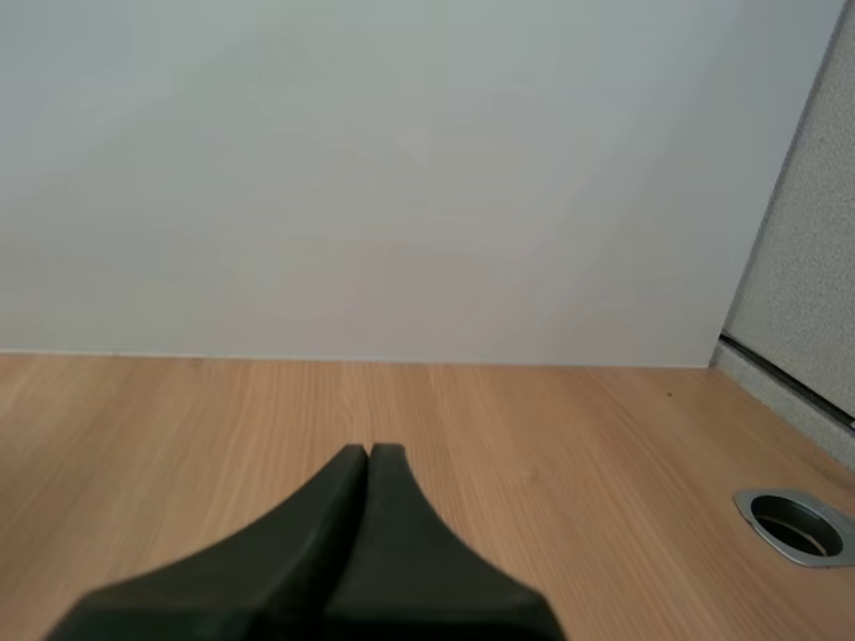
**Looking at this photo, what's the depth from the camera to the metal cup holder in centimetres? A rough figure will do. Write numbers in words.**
Thirty-seven centimetres

